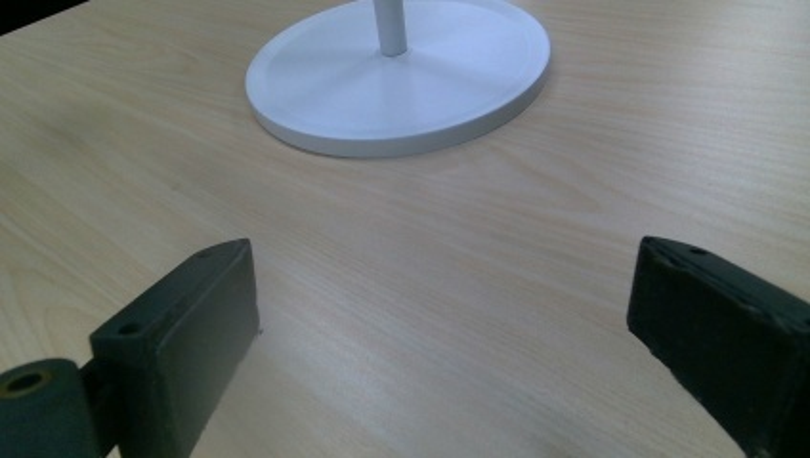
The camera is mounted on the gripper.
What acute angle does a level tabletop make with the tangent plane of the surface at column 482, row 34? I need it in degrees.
1
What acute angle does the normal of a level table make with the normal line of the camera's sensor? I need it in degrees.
42
